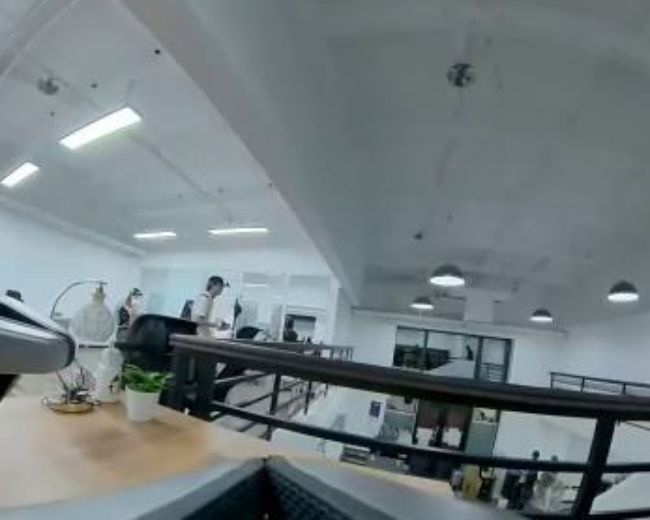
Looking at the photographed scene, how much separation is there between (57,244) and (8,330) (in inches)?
293.72

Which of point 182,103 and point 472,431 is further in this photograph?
point 472,431

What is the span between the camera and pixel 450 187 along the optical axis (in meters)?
4.44

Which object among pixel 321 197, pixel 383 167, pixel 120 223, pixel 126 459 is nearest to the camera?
pixel 126 459

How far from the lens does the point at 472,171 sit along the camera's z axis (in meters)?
4.02

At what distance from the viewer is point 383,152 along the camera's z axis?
12.648ft

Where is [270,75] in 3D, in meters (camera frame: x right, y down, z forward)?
(-0.272, -1.095, 1.557)

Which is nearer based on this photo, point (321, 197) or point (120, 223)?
point (321, 197)

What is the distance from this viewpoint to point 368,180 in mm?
4497

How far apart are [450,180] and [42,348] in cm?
482.5

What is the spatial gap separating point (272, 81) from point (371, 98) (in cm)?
178.1

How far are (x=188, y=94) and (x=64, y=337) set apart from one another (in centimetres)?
404.9

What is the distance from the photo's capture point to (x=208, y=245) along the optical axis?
645.2 cm

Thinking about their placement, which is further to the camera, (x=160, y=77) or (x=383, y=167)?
(x=383, y=167)

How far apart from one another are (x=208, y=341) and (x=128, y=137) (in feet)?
14.59

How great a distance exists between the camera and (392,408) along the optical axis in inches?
287.21

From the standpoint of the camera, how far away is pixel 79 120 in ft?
10.39

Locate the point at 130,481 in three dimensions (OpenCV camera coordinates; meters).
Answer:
(-0.355, 0.411, 0.343)

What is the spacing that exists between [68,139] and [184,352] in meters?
3.21

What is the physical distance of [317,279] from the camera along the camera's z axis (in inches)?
242.55

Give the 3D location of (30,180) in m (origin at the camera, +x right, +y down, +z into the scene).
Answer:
(-6.028, -2.100, 4.092)

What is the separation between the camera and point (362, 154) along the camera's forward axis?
154.34 inches

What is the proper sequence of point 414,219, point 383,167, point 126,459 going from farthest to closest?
point 414,219 > point 383,167 > point 126,459
